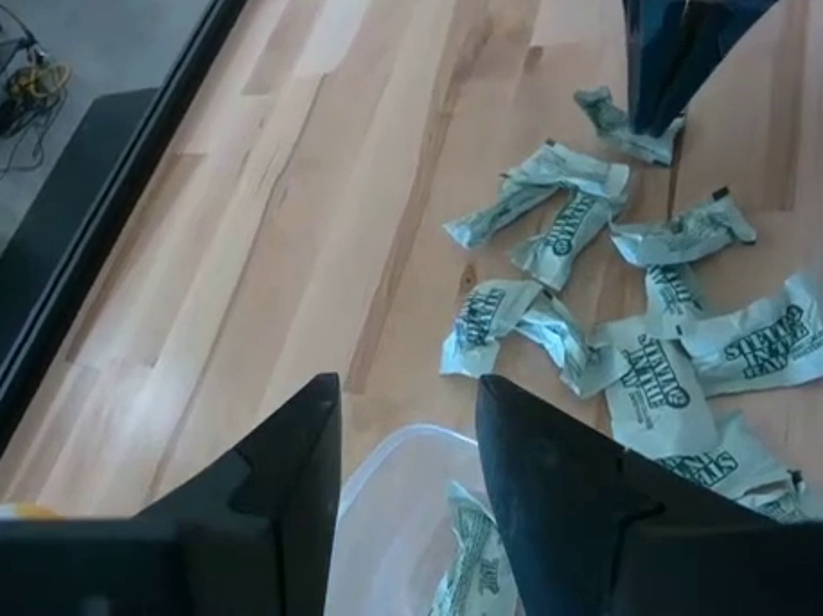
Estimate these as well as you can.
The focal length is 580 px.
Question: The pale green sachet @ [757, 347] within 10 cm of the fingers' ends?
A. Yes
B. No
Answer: B.

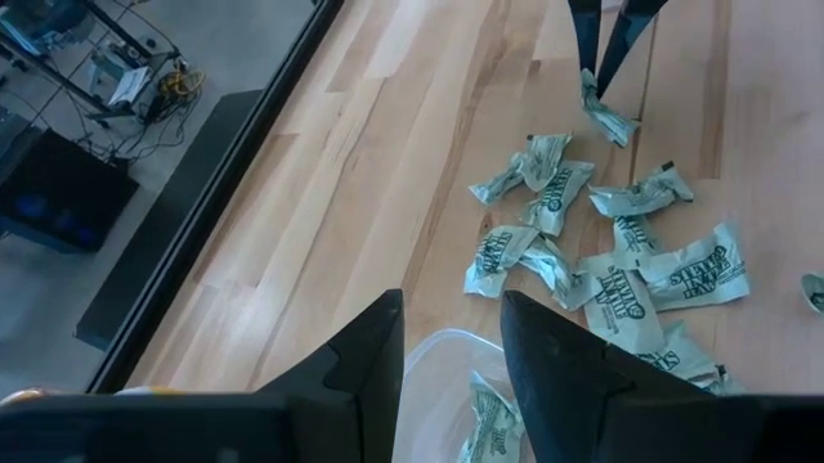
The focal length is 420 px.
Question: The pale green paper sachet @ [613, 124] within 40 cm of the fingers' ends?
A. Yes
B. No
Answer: A.

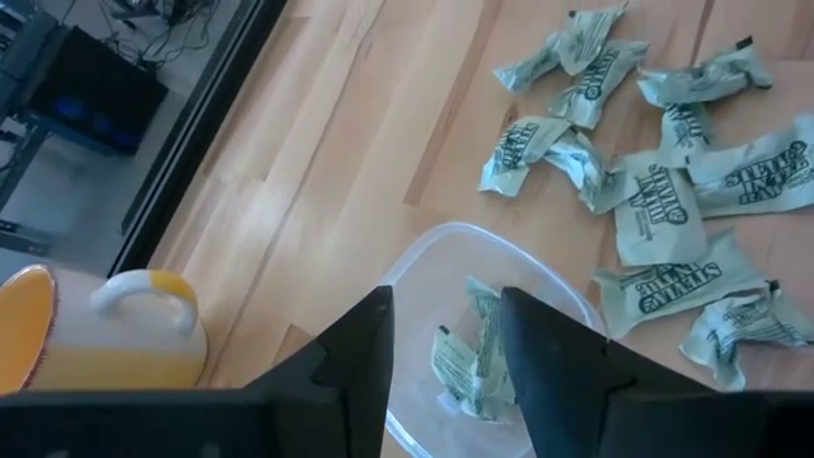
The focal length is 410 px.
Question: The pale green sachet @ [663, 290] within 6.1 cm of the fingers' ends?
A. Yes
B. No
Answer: B.

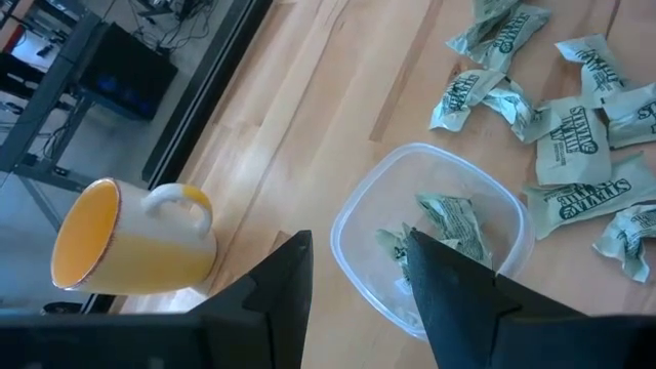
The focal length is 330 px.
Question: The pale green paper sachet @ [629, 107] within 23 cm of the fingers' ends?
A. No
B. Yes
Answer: B.

